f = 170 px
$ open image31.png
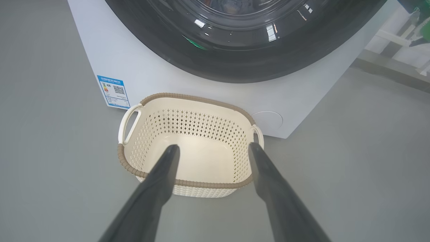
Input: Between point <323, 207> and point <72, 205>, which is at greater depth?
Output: Farther: point <323, 207>
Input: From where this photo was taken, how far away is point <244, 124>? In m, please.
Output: Point <244, 124> sits about 0.453 metres away.
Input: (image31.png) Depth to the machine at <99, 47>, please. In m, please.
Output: 0.375 metres from the camera.
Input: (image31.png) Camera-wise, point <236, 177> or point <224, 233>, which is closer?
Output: Point <224, 233> is in front.
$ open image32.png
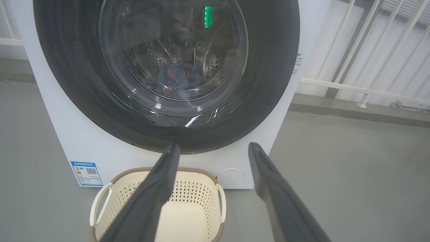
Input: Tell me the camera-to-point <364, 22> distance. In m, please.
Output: Close to 1.021 metres.
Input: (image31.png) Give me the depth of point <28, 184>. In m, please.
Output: 0.366 metres from the camera.
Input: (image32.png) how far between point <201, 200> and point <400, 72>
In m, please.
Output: It's about 1.625 metres.
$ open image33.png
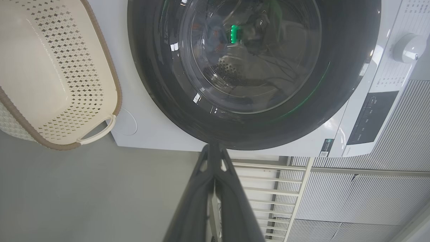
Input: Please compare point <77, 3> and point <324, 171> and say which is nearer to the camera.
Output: Point <77, 3> is nearer the lens.
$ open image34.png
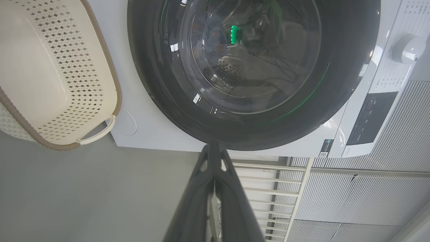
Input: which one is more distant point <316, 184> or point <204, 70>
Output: It would be point <316, 184>.
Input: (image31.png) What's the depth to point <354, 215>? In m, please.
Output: Roughly 0.452 metres.
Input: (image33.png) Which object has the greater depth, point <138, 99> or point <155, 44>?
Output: That would be point <138, 99>.
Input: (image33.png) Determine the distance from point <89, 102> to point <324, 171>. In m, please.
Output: The distance is about 1.624 metres.
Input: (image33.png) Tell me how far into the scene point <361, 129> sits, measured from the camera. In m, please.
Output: I'd estimate 0.404 metres.
